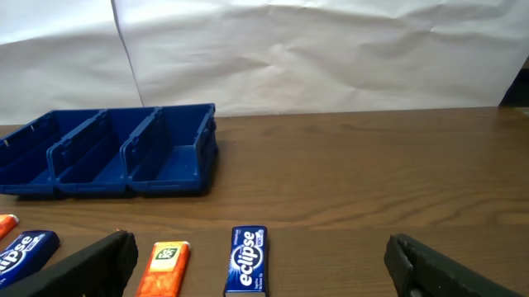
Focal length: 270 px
Right or left: which direction should I push the blue three-compartment tray at (85, 151) to widen its gap from the photo's centre line?
Answer: left
Would the blue three-compartment tray at (85, 151) appear on the right or left if this photo were shown mirrored?
Answer: right
